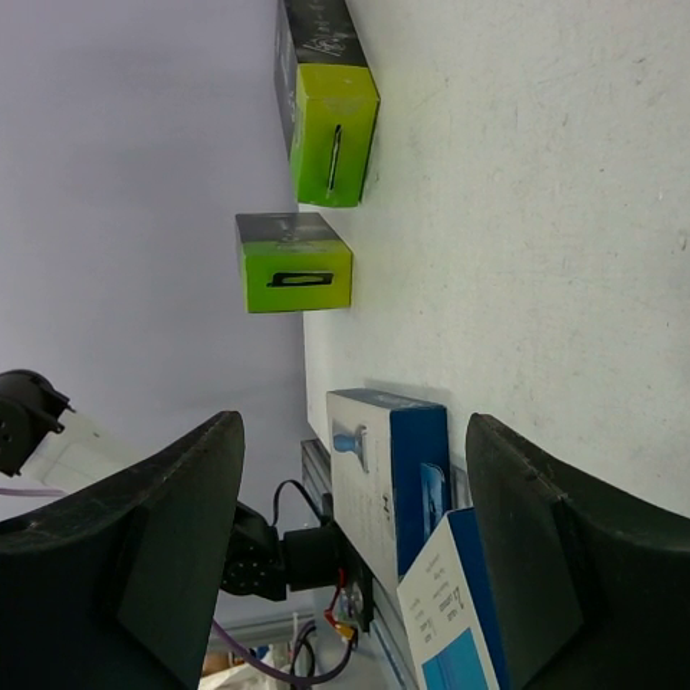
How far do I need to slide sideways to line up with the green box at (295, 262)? 0.050 meters left
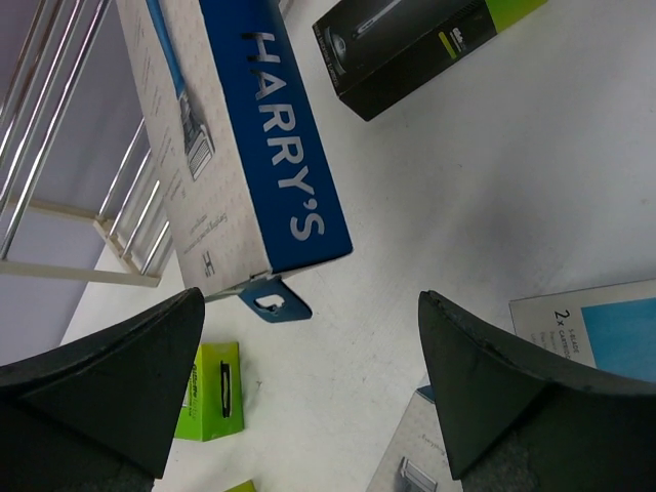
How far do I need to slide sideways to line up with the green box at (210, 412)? 0.114 meters left
